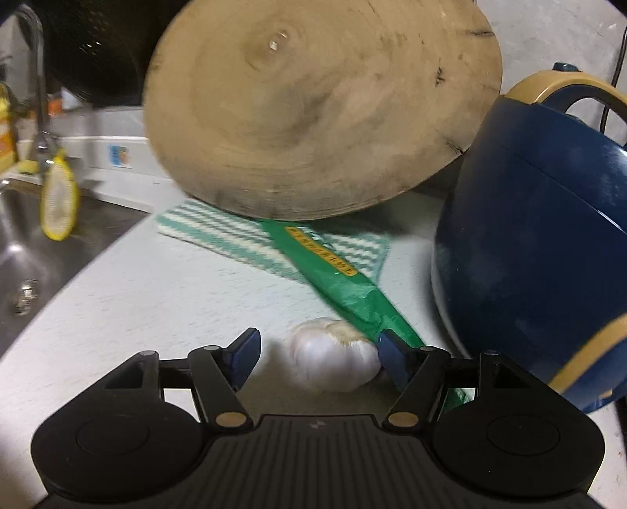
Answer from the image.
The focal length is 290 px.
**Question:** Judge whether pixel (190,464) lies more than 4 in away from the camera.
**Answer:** no

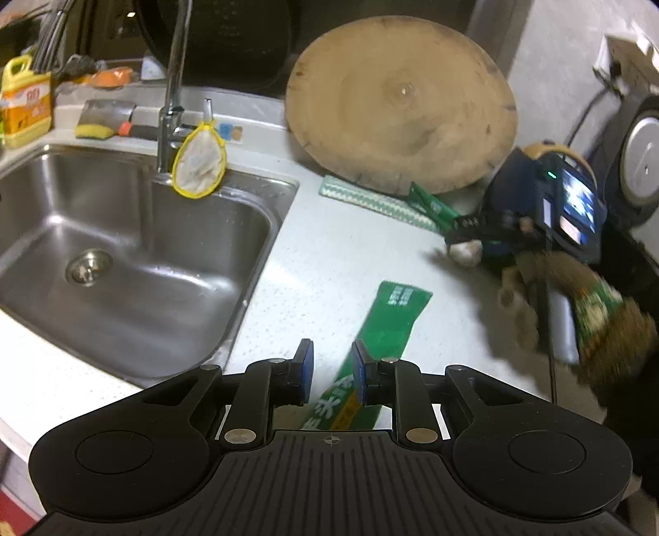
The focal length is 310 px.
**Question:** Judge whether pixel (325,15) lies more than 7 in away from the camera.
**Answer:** yes

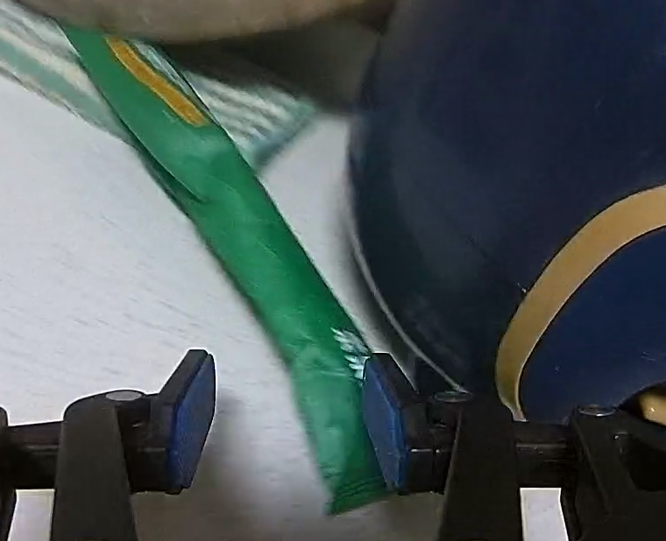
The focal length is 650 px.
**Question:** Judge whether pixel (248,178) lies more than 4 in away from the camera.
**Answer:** yes

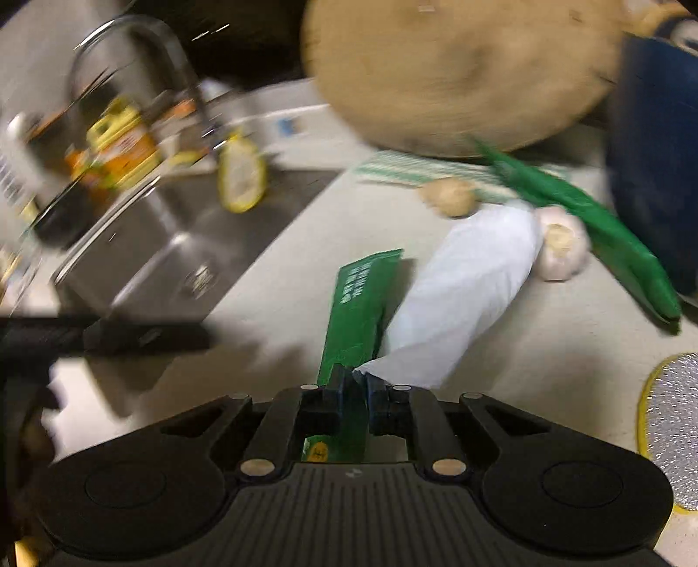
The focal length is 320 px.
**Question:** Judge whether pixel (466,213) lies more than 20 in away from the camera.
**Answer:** no

